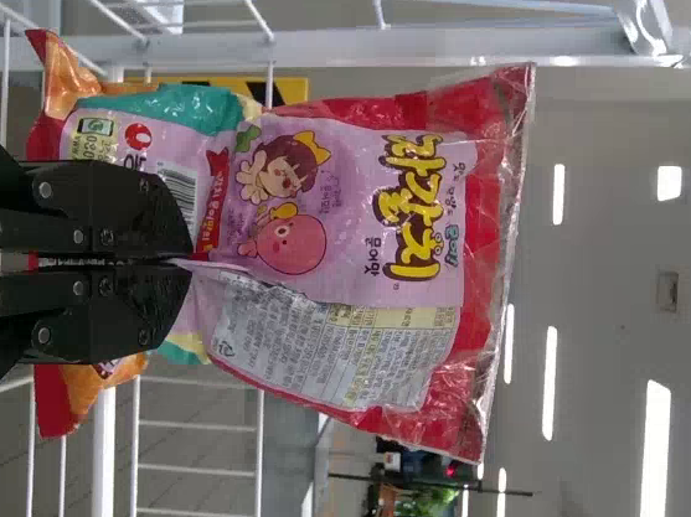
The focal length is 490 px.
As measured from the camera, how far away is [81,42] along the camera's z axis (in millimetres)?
284

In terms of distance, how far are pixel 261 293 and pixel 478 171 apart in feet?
0.332

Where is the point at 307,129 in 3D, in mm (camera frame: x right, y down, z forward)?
(-15, -52, 197)

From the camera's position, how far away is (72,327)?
0.131 m

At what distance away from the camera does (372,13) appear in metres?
1.221

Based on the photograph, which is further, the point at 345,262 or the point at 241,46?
the point at 241,46

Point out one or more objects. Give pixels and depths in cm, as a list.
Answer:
- snack bag (331, 216): 18.3 cm

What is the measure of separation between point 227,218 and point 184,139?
36 mm

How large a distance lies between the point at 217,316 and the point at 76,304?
0.243 feet

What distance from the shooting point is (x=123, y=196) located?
0.151 m

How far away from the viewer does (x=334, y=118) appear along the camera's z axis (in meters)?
0.209

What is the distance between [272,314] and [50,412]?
11.0cm

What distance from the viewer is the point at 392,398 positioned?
0.212 m

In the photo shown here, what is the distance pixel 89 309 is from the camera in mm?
135

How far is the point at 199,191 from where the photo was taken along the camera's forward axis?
0.633 ft

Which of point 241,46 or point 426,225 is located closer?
point 426,225

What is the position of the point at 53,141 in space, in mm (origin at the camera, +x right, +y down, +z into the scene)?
(-113, -45, 190)
